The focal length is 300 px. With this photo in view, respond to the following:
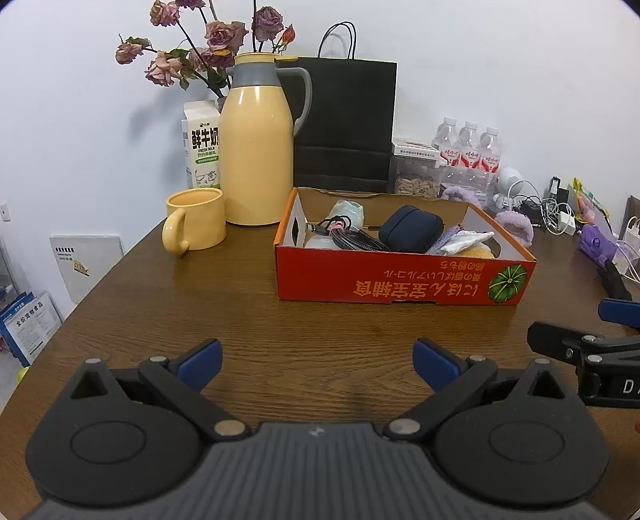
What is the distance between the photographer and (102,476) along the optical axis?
0.113 feet

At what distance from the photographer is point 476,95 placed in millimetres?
603

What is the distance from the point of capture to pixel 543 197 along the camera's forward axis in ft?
2.383

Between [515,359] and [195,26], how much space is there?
3.078 ft

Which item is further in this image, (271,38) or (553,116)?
(553,116)

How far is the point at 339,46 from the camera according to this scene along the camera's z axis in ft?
1.880

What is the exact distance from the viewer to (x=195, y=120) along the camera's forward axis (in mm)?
512

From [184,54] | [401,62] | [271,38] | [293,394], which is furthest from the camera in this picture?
[401,62]

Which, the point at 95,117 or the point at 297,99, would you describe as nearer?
the point at 297,99

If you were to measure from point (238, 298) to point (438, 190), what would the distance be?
0.505 m

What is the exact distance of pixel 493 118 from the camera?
2.061 ft

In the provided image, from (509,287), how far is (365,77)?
483mm

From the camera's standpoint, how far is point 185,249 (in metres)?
0.426

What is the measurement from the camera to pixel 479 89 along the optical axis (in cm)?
59.3

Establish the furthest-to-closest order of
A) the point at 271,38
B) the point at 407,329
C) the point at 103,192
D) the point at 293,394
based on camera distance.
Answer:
1. the point at 103,192
2. the point at 271,38
3. the point at 407,329
4. the point at 293,394

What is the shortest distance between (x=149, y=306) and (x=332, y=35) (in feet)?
2.267

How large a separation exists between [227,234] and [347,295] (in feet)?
0.874

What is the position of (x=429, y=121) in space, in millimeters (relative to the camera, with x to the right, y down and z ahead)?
(283, -368, 655)

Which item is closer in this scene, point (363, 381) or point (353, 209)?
point (363, 381)

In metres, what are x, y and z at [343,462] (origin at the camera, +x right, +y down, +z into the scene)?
(0.005, 0.038, 0.049)

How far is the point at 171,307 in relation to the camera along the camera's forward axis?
324 mm

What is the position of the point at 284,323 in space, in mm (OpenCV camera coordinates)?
(-36, 60, 314)

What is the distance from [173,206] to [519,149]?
865mm
